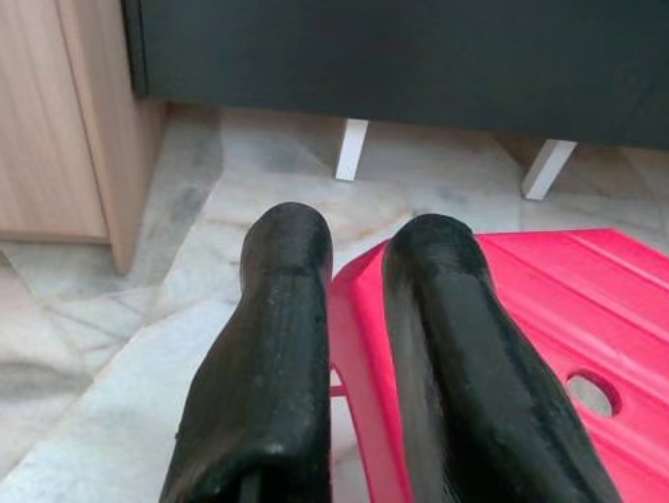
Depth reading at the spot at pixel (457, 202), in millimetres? The depth is 1105 mm.
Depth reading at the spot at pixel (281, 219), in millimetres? The depth is 100 mm.
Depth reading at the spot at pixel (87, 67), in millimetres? The depth is 576 mm.
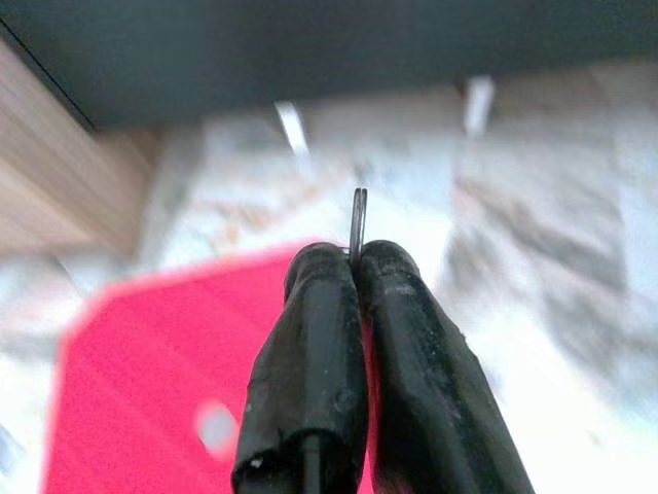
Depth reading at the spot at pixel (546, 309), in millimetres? The depth is 745 mm.
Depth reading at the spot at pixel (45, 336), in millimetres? The depth is 876 mm.
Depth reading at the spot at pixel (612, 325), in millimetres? The depth is 714 mm.
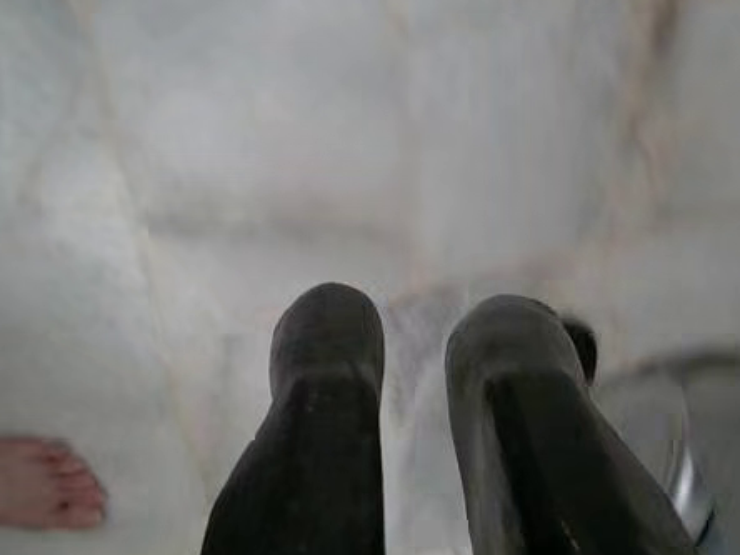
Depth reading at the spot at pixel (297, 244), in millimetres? The depth is 642 mm.
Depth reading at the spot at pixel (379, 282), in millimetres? The depth is 641 mm.
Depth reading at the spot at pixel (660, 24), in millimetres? The depth is 636 mm.
